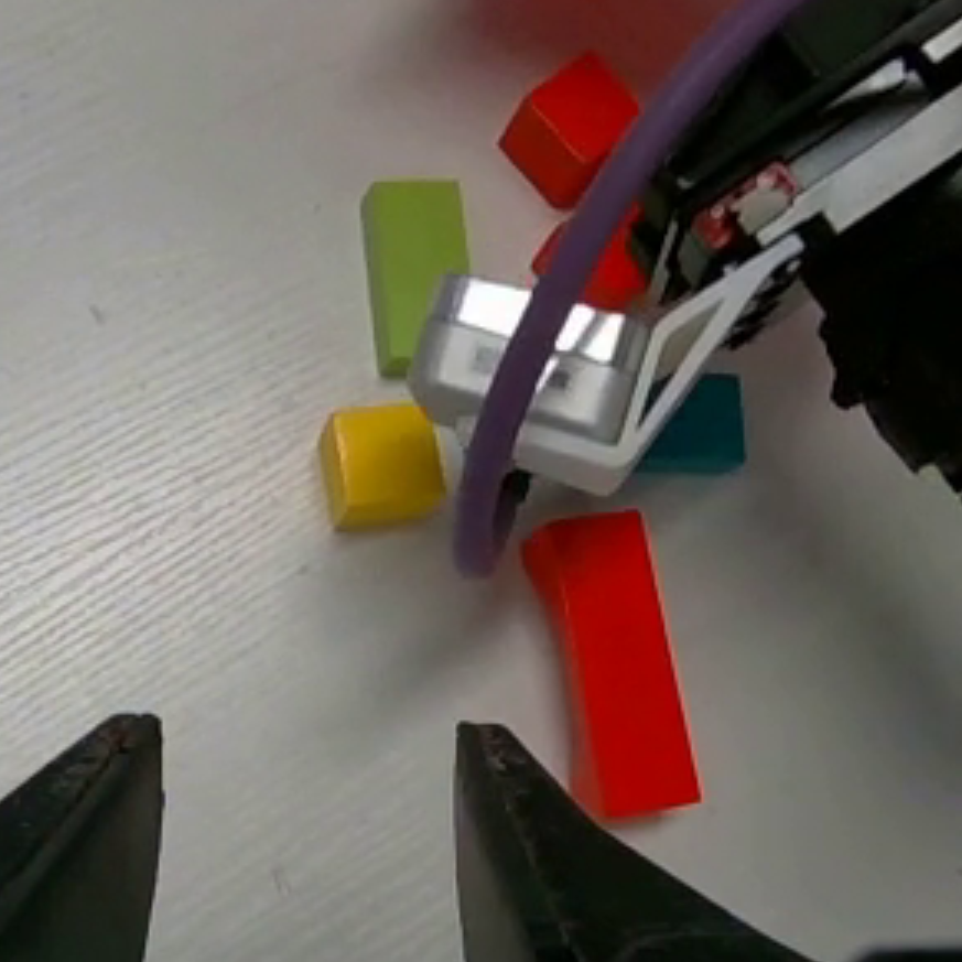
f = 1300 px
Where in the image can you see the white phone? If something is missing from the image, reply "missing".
missing
Do you see an orange bar anywhere?
Yep
Point to a red cube, then give the depth in cm. If something is missing from the image, reply "missing".
[570, 123], 34.3 cm
